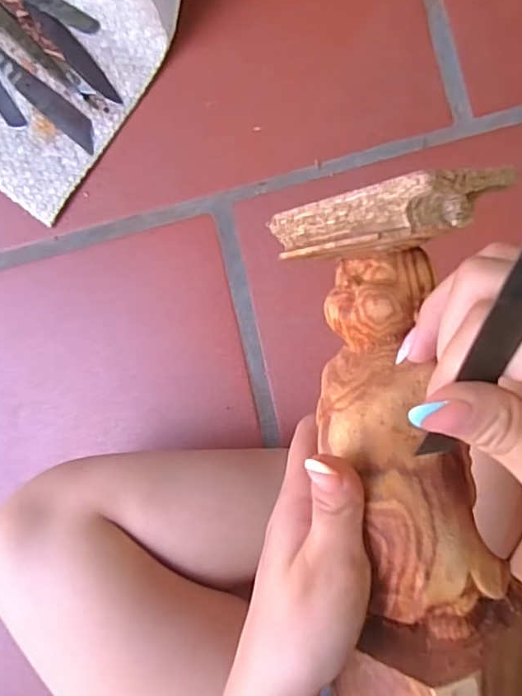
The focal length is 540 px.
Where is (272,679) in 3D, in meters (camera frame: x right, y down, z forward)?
(0.005, 0.130, 0.211)

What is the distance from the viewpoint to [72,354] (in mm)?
596

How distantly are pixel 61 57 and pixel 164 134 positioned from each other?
0.492 ft

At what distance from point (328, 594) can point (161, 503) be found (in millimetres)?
233

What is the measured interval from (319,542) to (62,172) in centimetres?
52.8

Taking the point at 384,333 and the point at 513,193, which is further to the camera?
the point at 513,193

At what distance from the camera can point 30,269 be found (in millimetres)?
612

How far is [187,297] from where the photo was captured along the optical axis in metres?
0.565

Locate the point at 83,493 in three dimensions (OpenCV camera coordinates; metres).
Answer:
(-0.136, 0.113, 0.430)

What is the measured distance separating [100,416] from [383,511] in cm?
42.9

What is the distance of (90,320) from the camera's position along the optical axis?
23.26 inches

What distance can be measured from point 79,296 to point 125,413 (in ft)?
0.444

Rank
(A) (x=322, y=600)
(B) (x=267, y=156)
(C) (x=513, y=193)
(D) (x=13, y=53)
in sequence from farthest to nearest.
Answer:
1. (D) (x=13, y=53)
2. (B) (x=267, y=156)
3. (C) (x=513, y=193)
4. (A) (x=322, y=600)

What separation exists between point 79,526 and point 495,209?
1.476 feet

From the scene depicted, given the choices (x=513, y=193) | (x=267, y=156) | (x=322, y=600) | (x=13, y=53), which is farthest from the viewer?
(x=13, y=53)

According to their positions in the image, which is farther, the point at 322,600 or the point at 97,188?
the point at 97,188

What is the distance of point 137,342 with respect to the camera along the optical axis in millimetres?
573

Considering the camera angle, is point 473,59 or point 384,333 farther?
point 473,59

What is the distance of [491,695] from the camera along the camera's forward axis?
21.0 centimetres

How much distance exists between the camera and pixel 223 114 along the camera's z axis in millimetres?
573

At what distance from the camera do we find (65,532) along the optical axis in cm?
41.6

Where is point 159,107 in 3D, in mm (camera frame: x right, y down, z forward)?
(-105, -251, 587)

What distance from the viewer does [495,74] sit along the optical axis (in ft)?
1.679
